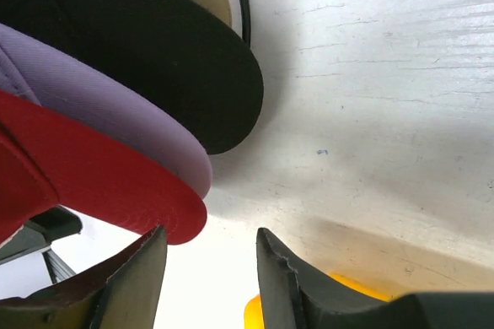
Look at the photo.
Query: In the image, which direction should the red hat at (26, 159) be nudged to increase its distance from the black brim at (153, 41), left or right?
Result: left
Query: If this photo were flipped left-to-right, would the black brim at (153, 41) be to the right or left of the red hat at (26, 159)?
Result: left
Query: With a dark bar growing down from the image's top, would the red hat at (26, 159) stay uncovered longer than the black brim at (153, 41)?
Result: yes
